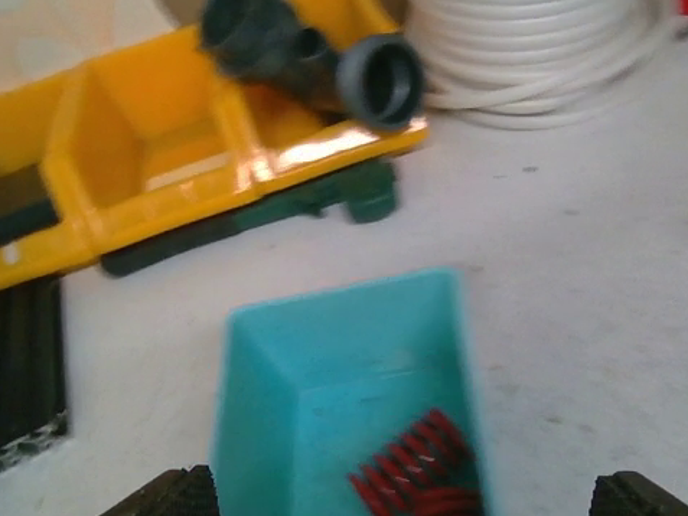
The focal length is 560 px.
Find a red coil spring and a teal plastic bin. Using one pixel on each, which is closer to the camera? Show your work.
Red coil spring: pixel (431, 450), depth ≈ 24.8 cm
Teal plastic bin: pixel (329, 372), depth ≈ 29.3 cm
Comparison: 24.8 < 29.3
Closer to the camera: red coil spring
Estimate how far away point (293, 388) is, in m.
0.298
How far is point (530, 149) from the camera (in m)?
0.387
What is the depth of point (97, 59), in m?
0.439
